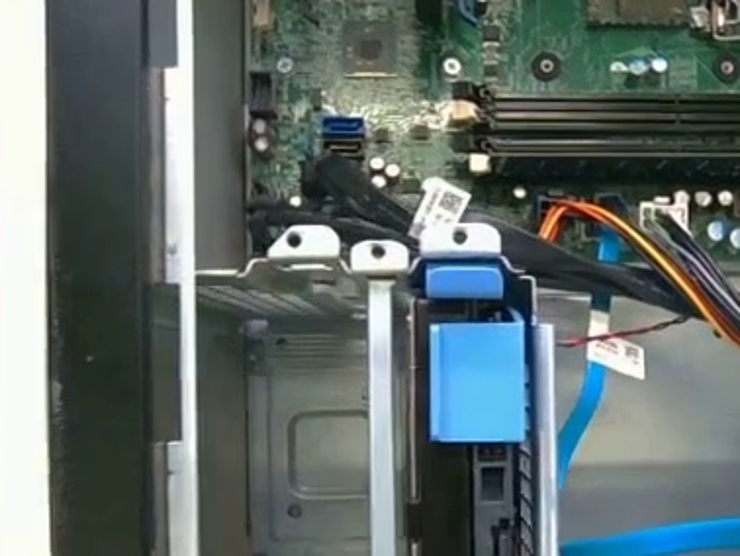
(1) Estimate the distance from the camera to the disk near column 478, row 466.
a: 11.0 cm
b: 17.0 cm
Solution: b
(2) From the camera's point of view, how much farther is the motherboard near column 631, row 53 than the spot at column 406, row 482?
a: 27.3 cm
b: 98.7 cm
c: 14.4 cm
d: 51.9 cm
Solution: c
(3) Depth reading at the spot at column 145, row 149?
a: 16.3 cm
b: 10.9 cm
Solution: a
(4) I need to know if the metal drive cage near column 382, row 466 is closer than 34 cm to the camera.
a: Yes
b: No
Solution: a
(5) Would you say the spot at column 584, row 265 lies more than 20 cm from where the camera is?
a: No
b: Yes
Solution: b
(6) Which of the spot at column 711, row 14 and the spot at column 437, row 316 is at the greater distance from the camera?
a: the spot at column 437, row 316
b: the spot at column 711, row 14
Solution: b
